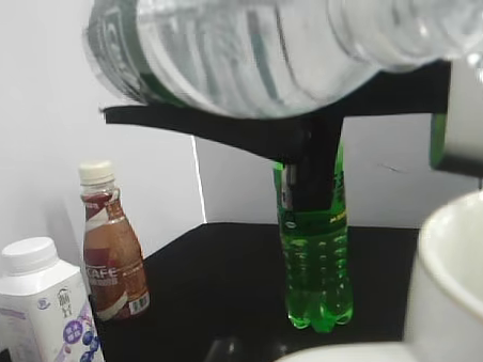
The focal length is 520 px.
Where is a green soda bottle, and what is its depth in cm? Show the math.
Position in the image: (320, 303)
Edge pixels: (281, 242), (346, 237)
Apparent size = sqrt((346 - 281)**2 + (242 - 237)**2) = 65 px
Physical size ~ 5.9 cm
Depth = focal length * physical size / apparent size = 520 * 5.9 / 65 = 47.2 cm
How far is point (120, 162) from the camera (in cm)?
67.1
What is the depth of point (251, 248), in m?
0.72
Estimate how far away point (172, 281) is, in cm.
63.8
